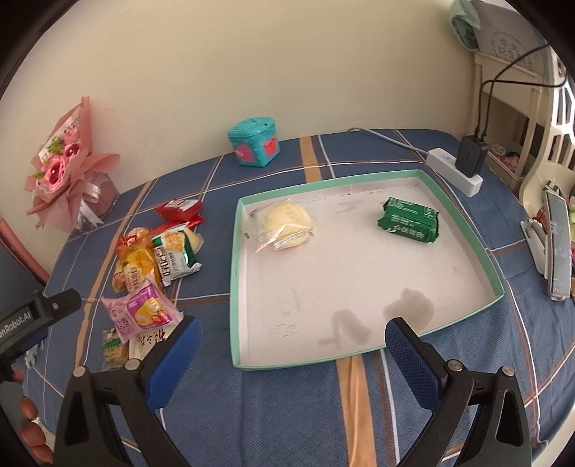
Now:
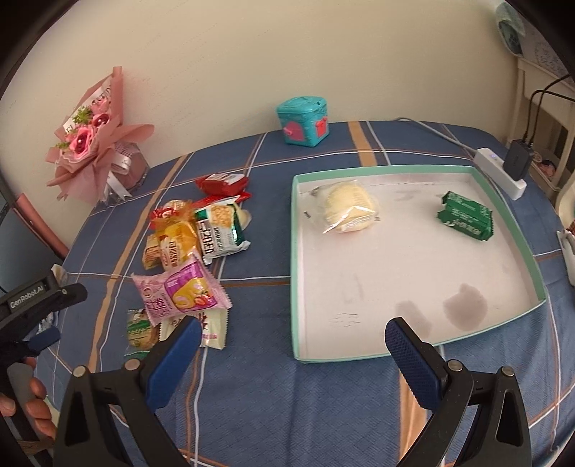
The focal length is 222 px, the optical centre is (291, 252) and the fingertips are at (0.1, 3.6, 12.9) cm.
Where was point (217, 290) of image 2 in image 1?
[171, 309]
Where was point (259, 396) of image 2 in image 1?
[212, 402]
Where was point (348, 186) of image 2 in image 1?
[282, 206]
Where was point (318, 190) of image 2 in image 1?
[255, 212]
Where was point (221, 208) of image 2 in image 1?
[174, 234]
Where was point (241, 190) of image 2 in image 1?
[195, 215]
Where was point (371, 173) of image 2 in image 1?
[312, 189]
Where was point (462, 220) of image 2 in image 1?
[403, 225]
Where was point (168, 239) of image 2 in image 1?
[130, 265]
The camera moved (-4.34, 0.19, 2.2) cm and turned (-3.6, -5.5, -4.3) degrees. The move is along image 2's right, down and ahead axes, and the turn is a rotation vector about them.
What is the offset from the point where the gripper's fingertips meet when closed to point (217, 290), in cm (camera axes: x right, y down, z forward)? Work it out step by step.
Match in image 1: (171, 309)
Lens distortion: too large to triangulate
Estimated depth ~ 20.5 cm
Right of the camera ~ -7.2 cm
Down from the camera ~ 3.7 cm
From the fingertips = (right, down, depth) - fingertips = (-7.2, 3.7, 20.5) - (0.1, 3.6, 12.9) = (-7.3, 0.1, 7.6) cm
Would closing now pinch that exact spot? no
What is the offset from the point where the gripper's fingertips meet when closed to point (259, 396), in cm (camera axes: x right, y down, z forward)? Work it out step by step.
Match in image 1: (212, 402)
Lens distortion: too large to triangulate
Estimated depth ~ 17.0 cm
Right of the camera ~ -2.9 cm
Down from the camera ~ 13.2 cm
From the fingertips = (right, down, depth) - fingertips = (-2.9, 13.2, 17.0) - (0.1, 3.6, 12.9) = (-3.0, 9.6, 4.1) cm
Would closing now pinch that exact spot? no
